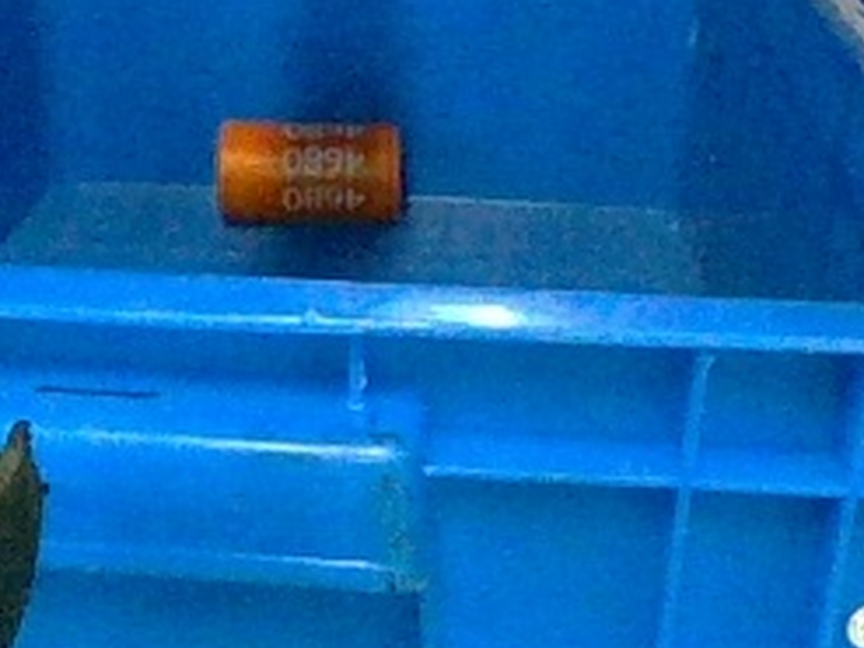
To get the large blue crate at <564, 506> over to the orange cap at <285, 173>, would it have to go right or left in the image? left
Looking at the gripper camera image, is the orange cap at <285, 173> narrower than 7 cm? Yes
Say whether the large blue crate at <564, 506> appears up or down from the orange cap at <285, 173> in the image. down
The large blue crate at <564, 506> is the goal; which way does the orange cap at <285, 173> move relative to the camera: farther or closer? closer
